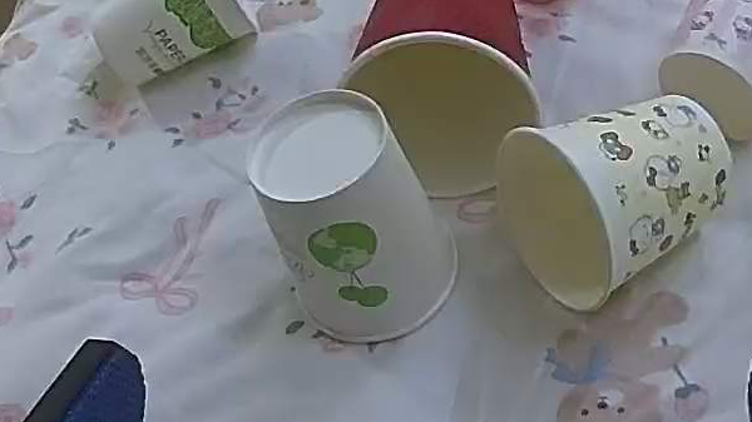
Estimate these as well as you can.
Is the cartoon-print cup at column 616, row 194 more or less of a hazard to an arm working on the right side of the view than to one on the left?
Answer:
More.
Reading the image from left to right, which do you come to first, the cartoon-print cup at column 616, row 194 or the red cup at column 446, row 50?
Answer:
The red cup.
Gust hitting the green-banded cup at column 171, row 25 on its outward-facing side: would it move left or right in the photo?
Answer:
Right.
With left and right reversed by mistake, which of the green-banded cup at column 171, row 25 or the red cup at column 446, row 50 would be picked as 'the one on the right'?
Answer:
The green-banded cup.
